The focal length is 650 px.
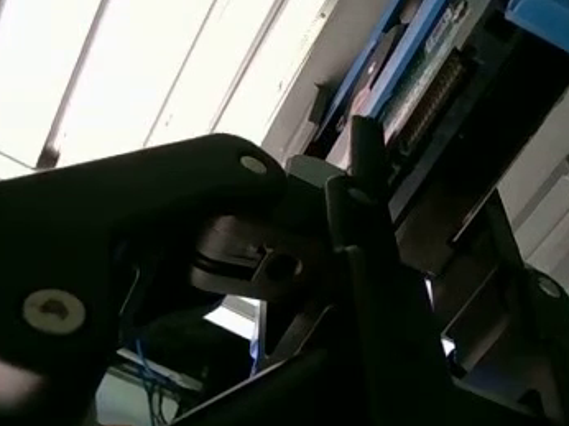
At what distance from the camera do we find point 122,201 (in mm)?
94

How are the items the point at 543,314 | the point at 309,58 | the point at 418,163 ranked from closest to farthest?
the point at 543,314
the point at 418,163
the point at 309,58

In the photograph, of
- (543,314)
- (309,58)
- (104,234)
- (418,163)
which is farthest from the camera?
(309,58)

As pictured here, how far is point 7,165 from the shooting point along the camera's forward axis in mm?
325

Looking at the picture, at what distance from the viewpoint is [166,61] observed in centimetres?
28.9

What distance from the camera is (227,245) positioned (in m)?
0.110

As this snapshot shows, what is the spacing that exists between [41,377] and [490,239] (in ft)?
0.297

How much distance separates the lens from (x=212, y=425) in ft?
0.238

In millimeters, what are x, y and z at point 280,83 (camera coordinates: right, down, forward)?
(-1, -56, 286)

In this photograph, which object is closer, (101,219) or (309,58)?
(101,219)

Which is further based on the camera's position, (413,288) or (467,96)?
(467,96)

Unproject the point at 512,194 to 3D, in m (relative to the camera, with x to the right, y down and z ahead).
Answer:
(0.103, -0.008, 0.284)

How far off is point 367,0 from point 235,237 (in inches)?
6.92

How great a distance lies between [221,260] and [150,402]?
1306 millimetres

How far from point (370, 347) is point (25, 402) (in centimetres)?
3.9

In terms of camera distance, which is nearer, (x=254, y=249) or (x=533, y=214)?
(x=254, y=249)

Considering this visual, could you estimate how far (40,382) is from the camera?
0.223 feet

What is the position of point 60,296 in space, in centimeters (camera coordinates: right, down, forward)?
(-2.5, 0.9, 7.6)

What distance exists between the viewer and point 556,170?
27.5 centimetres

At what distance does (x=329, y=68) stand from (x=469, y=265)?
0.159 meters

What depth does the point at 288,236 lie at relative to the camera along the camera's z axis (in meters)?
0.112

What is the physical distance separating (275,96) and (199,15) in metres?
0.045

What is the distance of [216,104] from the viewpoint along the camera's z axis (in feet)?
0.969
